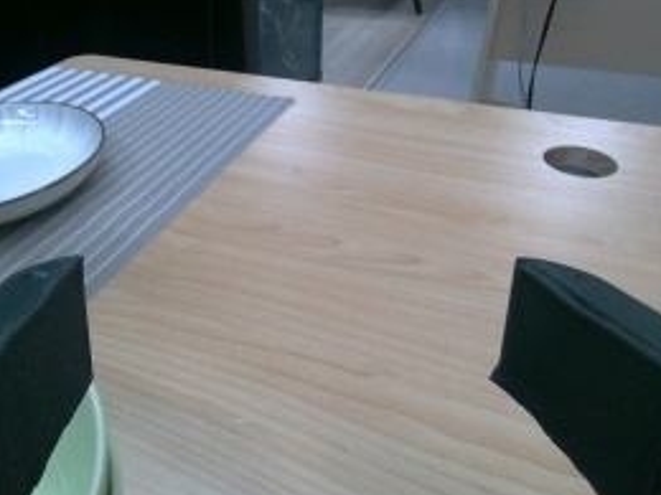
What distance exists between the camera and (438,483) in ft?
0.74

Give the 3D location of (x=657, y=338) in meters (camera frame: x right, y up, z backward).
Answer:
(0.038, -0.011, -0.071)

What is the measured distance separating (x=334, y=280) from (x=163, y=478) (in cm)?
14.4

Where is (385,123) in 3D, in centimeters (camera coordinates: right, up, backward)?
(4.5, 10.7, -48.7)

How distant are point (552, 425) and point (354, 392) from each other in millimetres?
178

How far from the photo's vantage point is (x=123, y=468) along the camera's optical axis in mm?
217

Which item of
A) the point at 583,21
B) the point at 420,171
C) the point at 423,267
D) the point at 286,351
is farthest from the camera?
the point at 583,21

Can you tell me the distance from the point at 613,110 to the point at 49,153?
1941mm

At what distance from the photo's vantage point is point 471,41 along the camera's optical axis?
8.964ft

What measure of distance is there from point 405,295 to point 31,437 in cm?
25.6

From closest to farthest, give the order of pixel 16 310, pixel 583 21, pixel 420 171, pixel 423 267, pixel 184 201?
1. pixel 16 310
2. pixel 423 267
3. pixel 184 201
4. pixel 420 171
5. pixel 583 21

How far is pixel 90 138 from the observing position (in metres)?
0.41

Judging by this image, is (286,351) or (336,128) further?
(336,128)

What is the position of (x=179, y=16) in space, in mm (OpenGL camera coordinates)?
(-390, 595, -1382)

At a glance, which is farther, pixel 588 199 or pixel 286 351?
pixel 588 199

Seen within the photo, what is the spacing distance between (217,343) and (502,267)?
169mm

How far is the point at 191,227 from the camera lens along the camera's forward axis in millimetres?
355

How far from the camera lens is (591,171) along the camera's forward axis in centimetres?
42.8

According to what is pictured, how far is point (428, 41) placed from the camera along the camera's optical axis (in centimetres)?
270.4

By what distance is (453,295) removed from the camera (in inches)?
12.30

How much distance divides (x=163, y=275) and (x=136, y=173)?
129mm

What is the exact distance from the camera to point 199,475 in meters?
0.22

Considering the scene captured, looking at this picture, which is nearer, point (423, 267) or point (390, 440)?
point (390, 440)
